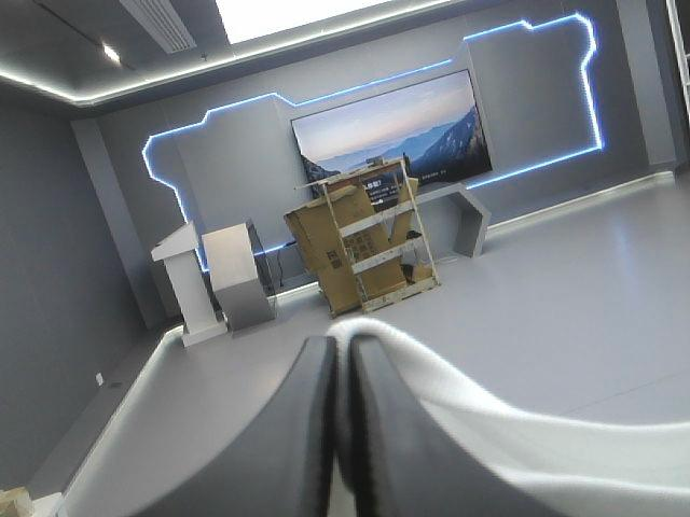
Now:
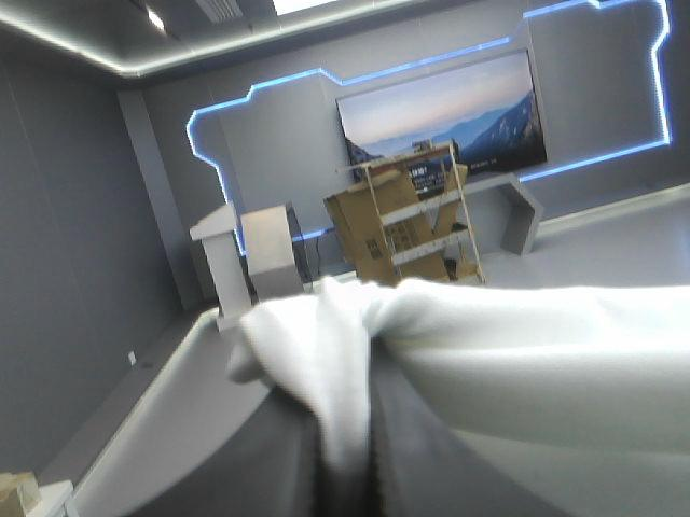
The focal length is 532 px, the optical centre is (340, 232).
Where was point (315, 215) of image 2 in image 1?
[275, 230]
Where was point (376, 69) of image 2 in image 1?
[328, 89]
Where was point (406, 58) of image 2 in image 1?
[356, 78]
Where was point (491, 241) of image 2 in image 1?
[444, 246]
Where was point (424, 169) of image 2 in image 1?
[378, 182]
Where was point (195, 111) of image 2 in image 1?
[151, 136]
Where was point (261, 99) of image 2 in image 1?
[217, 123]
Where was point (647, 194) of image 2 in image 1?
[584, 196]
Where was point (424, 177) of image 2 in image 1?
[378, 189]
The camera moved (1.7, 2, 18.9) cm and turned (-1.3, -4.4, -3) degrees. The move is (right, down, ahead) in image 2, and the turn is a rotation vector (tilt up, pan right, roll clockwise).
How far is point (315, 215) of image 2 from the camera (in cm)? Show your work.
Same point in image 1: (275, 230)
Lens distortion: small
Without the rotation = (275, 230) rotated by (1.3, 4.4, 3) degrees = (317, 216)
Shift in x = 317 - 315 = 2 px, too small to triangulate
Depth by eye ≈ 583.4 cm
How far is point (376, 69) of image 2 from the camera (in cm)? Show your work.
Same point in image 1: (328, 89)
Lens distortion: small
Without the rotation = (328, 89) rotated by (1.3, 4.4, 3) degrees = (377, 76)
Shift in y = 76 - 69 = 7 px, too small to triangulate
Depth by eye ≈ 571.4 cm
